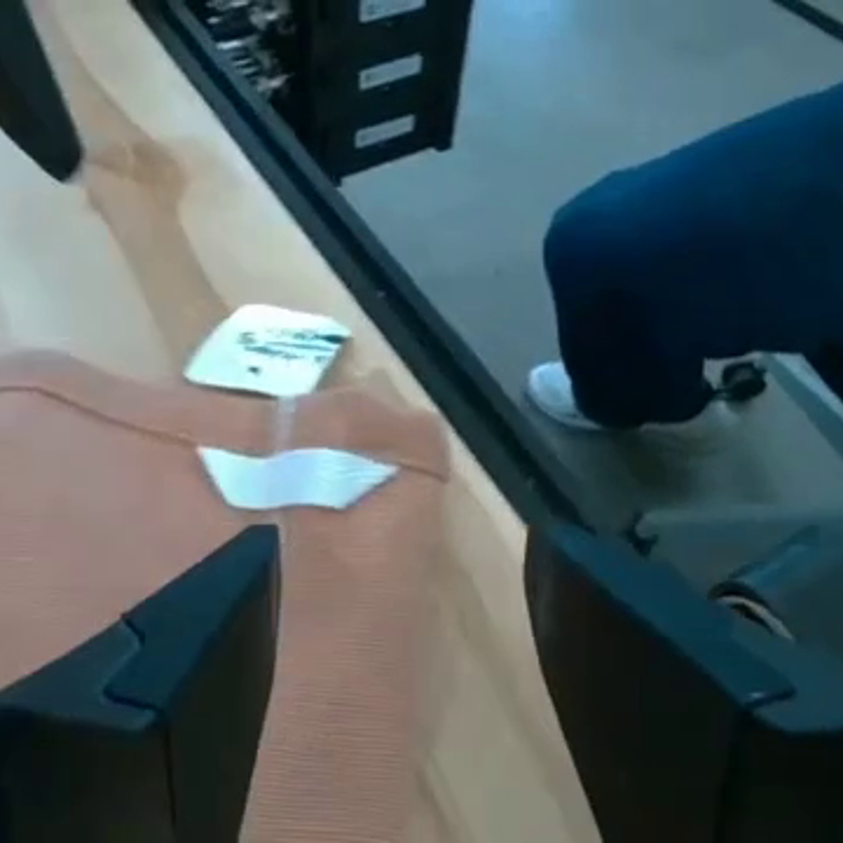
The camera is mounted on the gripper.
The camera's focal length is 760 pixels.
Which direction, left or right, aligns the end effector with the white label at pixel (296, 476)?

left

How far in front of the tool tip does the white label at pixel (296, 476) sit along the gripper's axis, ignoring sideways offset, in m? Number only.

0.084

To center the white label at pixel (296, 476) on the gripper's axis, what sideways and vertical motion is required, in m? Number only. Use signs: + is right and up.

(-0.021, -0.024)

